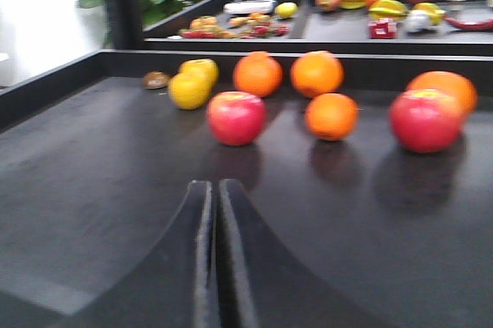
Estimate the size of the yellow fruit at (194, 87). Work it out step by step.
Real span ≈ 8.5 cm
Edges: (170, 96), (209, 83)
Span in the image = √((209 - 170)² + (96 - 83)²) = 41 px
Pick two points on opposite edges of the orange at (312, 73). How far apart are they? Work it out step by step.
Real span ≈ 10.1 cm
Edges: (291, 80), (341, 65)
Span in the image = √((341 - 291)² + (80 - 65)²) = 52 px
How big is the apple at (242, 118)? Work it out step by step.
Real span ≈ 9.4 cm
Edges: (207, 118), (264, 118)
Span in the image = 264 - 207 = 57 px
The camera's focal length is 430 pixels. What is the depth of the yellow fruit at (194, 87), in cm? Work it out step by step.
Depth = focal length × real span / span in the image = 430 × 8.5 / 41 = 89.1 cm
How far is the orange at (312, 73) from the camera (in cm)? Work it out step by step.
Depth = focal length × real span / span in the image = 430 × 10.1 / 52 = 83.5 cm
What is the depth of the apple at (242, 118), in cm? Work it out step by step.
Depth = focal length × real span / span in the image = 430 × 9.4 / 57 = 70.9 cm
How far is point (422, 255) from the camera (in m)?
0.457
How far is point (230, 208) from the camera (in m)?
0.099
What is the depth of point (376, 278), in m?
0.435
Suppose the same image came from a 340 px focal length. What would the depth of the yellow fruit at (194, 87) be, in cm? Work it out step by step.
Depth = focal length × real span / span in the image = 340 × 8.5 / 41 = 70.5 cm
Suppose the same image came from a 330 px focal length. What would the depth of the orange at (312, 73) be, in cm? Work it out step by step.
Depth = focal length × real span / span in the image = 330 × 10.1 / 52 = 64.1 cm
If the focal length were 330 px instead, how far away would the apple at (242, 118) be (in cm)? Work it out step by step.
Depth = focal length × real span / span in the image = 330 × 9.4 / 57 = 54.4 cm
